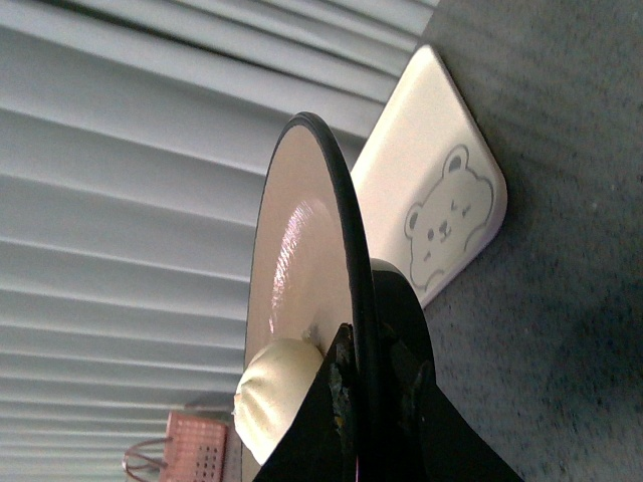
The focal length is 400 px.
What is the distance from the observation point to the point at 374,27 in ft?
1.517

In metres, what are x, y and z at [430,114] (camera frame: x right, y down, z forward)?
(0.106, -0.128, 0.390)

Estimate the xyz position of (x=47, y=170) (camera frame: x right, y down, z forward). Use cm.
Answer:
(-38.7, -10.7, 55.9)

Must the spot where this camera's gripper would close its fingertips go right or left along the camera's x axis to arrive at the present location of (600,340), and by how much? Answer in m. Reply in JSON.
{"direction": "right", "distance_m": 0.122}

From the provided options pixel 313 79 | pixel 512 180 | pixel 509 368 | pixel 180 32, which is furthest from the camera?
pixel 313 79

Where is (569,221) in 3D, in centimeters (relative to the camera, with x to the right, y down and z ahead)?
(13.4, -1.3, 21.5)

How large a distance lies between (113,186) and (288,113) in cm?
28.4

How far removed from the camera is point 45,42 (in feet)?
1.488

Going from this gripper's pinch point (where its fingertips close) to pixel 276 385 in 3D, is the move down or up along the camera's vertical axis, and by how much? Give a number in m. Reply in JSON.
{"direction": "down", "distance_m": 0.032}

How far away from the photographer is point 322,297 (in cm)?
17.4

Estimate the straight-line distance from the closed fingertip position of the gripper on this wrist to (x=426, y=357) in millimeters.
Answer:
28

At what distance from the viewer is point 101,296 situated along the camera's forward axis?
31.07 inches

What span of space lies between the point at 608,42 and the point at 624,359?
170 millimetres

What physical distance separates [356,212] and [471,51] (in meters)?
0.332

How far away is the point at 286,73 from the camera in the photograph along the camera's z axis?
1.638 feet

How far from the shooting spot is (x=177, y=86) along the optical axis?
1.681 ft

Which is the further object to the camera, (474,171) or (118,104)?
(118,104)

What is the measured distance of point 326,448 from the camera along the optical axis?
6.0 cm

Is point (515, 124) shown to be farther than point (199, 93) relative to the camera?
No

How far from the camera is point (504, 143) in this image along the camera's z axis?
281 millimetres

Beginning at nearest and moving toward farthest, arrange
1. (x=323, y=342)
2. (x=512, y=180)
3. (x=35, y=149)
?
1. (x=323, y=342)
2. (x=512, y=180)
3. (x=35, y=149)

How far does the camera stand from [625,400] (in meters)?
0.168

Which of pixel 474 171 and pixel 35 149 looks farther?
pixel 35 149

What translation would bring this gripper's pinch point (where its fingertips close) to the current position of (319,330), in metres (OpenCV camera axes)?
(-0.009, 0.015, 0.077)

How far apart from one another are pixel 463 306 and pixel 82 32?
1.597ft

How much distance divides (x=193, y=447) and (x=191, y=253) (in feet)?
2.604

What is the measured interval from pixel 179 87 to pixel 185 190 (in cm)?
15.8
